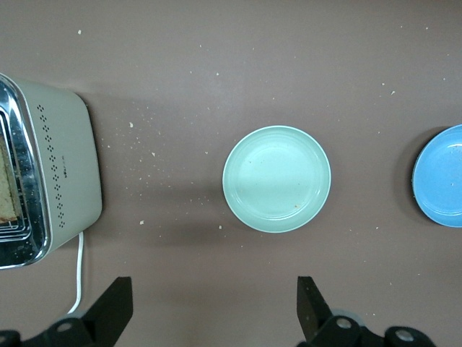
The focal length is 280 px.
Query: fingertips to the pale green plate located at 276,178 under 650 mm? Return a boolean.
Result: true
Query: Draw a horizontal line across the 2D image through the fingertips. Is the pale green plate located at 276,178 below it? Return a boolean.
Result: false
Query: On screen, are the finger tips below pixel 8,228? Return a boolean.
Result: true
